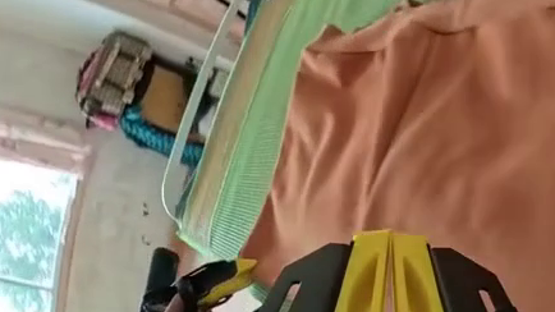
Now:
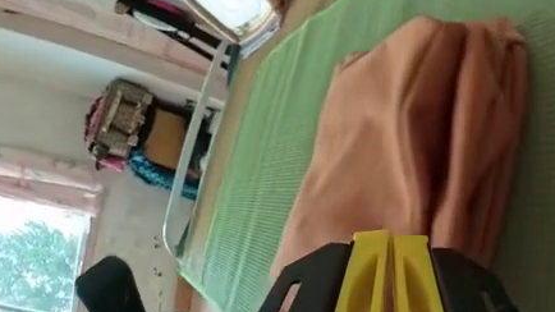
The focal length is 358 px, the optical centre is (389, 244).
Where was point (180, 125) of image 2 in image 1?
[180, 85]
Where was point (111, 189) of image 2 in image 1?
[101, 151]
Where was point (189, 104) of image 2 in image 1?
[192, 63]
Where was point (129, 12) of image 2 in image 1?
out of view
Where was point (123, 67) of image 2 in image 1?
[123, 17]
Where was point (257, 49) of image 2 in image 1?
out of view
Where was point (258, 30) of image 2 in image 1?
out of view
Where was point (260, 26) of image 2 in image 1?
out of view
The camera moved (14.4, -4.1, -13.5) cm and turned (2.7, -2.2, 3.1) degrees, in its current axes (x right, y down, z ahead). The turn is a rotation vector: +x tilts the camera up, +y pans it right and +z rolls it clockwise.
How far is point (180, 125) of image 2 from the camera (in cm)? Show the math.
In image 1: (180, 85)
Lens distortion: too large to triangulate
Depth: about 240.2 cm
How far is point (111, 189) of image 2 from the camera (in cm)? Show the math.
In image 1: (101, 151)
Lens distortion: too large to triangulate
Depth: about 262.6 cm
